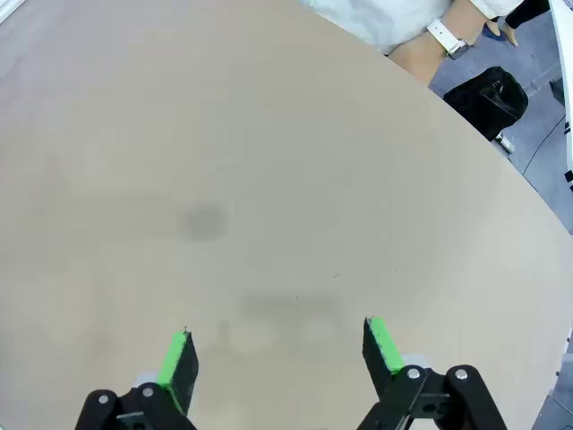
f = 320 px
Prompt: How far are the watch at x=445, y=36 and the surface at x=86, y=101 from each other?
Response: 512 millimeters

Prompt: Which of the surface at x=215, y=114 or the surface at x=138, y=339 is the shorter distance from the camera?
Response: The surface at x=138, y=339

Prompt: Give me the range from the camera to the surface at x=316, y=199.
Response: 274 millimeters

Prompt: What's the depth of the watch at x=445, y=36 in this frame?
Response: 420 millimeters

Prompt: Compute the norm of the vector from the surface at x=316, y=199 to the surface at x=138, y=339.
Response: 187 millimeters

